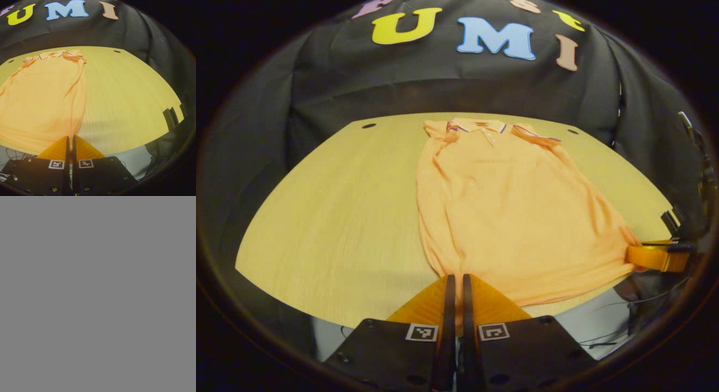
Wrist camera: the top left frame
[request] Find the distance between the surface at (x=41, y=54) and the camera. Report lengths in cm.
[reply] 39.8 centimeters
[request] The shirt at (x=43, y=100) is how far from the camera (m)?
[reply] 0.185 meters
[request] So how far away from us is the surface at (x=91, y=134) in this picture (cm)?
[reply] 15.6 centimeters
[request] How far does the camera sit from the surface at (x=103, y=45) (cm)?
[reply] 64.8 centimeters
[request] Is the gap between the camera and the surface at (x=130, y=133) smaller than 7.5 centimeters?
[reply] no
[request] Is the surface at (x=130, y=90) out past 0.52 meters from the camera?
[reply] no
